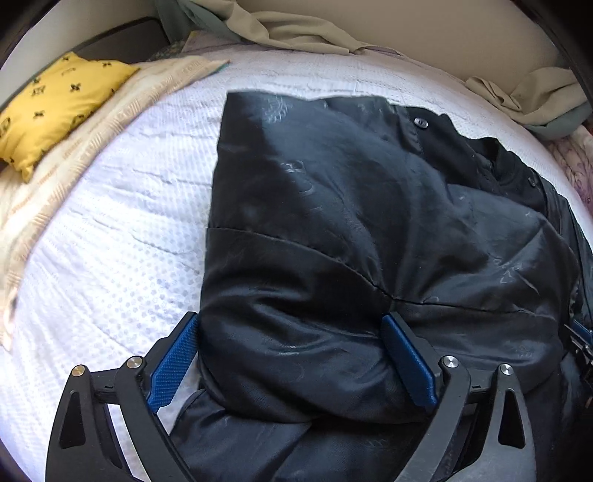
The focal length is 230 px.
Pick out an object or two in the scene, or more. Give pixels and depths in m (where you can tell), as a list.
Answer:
- yellow patterned pillow (55, 108)
- cream blanket (111, 122)
- white bedspread (111, 230): 0.155 m
- large black satin bomber jacket (352, 222): 0.095 m

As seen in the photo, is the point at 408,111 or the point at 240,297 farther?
the point at 408,111

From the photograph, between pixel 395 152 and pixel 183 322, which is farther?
pixel 395 152

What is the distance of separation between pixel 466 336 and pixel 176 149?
0.946 ft

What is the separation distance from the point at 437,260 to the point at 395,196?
1.60 inches

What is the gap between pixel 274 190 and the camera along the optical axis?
0.09 m

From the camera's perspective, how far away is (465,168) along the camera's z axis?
0.490 ft

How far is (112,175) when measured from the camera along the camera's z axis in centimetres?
19.5

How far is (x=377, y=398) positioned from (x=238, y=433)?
6.1 cm

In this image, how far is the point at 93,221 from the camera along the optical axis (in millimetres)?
161

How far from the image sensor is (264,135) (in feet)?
0.32

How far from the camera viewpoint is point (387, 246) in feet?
0.34

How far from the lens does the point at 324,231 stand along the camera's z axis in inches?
3.50

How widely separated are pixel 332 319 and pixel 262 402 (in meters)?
0.05

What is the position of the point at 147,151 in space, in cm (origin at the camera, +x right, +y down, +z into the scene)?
(-16.5, -11.8, 21.2)

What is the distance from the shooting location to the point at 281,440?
0.234ft

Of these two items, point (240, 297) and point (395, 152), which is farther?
point (395, 152)

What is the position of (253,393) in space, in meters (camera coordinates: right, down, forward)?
(-0.014, 0.057, 0.079)
